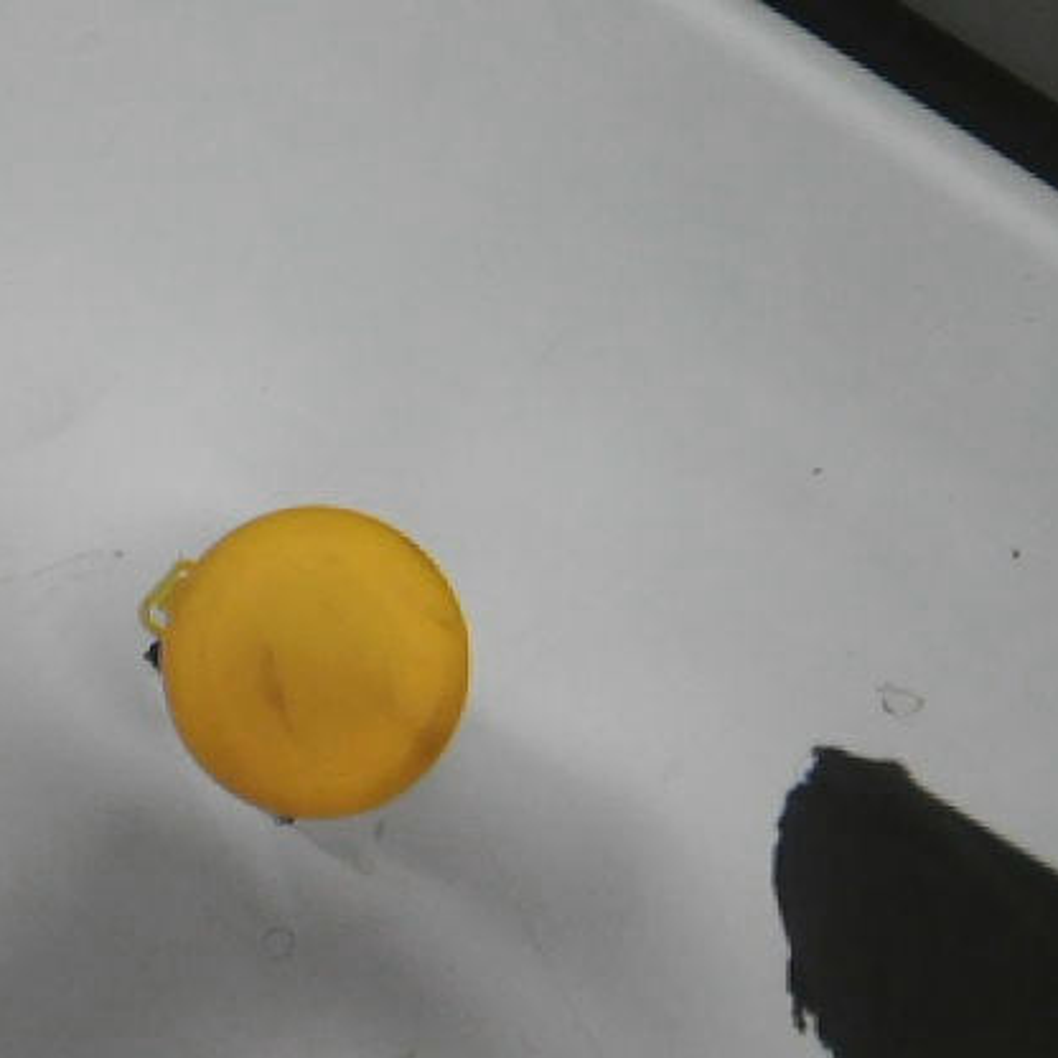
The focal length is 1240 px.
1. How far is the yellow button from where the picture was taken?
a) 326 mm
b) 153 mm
b
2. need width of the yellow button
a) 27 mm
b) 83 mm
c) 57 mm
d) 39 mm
d
